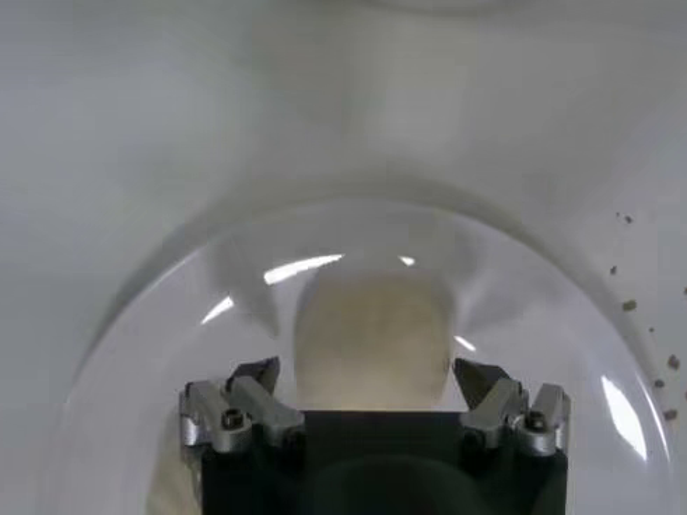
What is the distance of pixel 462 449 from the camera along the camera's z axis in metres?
0.15

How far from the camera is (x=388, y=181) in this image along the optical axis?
26.2cm

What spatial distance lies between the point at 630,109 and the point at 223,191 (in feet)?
0.79

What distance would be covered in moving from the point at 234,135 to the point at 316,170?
52 mm

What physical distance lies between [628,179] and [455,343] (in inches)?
5.50

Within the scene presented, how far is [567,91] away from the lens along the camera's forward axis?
26.6 cm

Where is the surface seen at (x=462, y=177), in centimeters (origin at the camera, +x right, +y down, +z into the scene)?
(6.8, -4.6, 26.2)

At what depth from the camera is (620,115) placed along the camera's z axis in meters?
0.27

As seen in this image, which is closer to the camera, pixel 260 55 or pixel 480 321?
pixel 480 321

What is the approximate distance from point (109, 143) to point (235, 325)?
129mm

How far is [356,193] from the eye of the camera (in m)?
0.26

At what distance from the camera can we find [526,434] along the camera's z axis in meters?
0.15

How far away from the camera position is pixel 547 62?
0.27m

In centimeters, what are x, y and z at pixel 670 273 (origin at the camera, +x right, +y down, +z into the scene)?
(18.7, 0.9, 25.9)

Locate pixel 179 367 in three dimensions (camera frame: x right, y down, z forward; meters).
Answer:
(-0.086, 0.058, 0.240)

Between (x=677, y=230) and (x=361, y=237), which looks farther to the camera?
(x=677, y=230)

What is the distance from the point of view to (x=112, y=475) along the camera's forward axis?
0.771 feet

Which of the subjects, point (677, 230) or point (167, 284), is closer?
point (167, 284)

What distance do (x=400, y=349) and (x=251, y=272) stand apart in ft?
0.30

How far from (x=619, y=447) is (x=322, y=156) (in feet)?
0.73

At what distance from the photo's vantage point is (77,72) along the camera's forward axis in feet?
0.87
